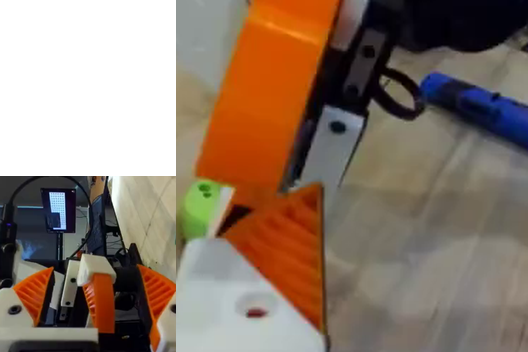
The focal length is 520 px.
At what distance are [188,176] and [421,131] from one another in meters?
0.279

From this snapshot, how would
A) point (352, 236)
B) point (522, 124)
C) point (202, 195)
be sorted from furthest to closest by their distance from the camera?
point (522, 124) > point (352, 236) > point (202, 195)

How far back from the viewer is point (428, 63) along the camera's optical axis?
0.772 metres

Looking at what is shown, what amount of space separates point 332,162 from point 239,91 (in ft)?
0.361

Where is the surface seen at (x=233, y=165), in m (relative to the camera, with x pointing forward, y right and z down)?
(0.113, -0.026, -0.002)

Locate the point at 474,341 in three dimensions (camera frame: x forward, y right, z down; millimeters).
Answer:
(366, 85, 115)

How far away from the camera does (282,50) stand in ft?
0.364

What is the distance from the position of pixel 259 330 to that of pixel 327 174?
9.3cm

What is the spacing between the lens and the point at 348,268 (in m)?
0.391

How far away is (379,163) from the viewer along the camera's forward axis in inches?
20.50

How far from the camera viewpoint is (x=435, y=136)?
1.946 ft

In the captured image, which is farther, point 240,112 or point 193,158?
point 193,158

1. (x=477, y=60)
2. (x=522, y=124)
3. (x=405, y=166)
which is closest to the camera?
(x=405, y=166)

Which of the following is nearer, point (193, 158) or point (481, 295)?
point (481, 295)

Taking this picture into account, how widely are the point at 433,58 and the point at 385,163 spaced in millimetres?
329

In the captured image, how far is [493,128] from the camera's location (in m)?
0.628

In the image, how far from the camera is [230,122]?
0.111m

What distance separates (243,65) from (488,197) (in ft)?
1.445

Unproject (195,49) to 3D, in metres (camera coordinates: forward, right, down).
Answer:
(0.244, -0.075, -0.061)

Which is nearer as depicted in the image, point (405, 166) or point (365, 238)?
point (365, 238)

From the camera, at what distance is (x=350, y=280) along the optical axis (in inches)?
15.08

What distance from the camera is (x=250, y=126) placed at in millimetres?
112
